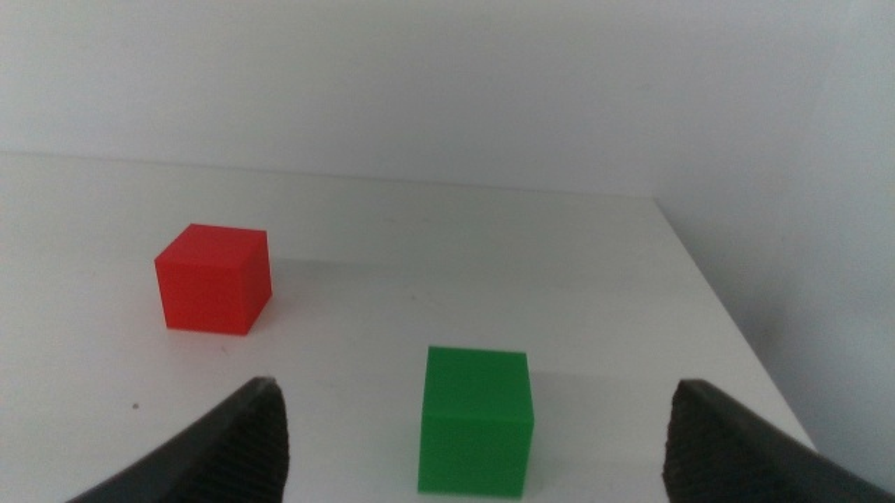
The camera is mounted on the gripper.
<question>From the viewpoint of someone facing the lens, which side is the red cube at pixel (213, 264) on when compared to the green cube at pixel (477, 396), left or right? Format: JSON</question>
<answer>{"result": "right"}</answer>
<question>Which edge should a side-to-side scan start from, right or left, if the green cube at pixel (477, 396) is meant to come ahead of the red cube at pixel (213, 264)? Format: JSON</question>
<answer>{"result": "right"}</answer>
